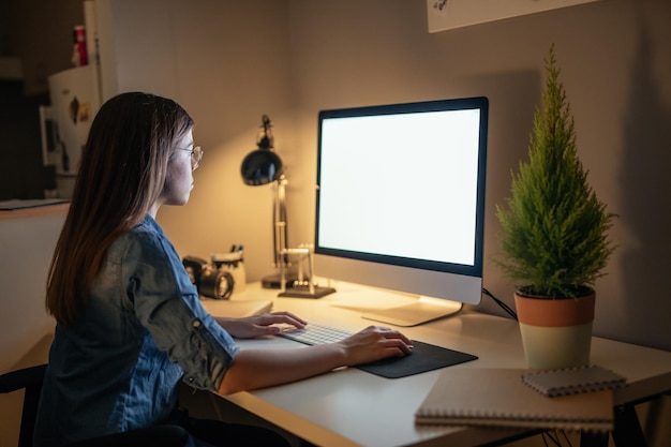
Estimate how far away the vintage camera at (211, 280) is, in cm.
207.2
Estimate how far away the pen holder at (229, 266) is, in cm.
214.5
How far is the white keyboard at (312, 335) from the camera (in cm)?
164.8
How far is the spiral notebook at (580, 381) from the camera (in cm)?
124.9
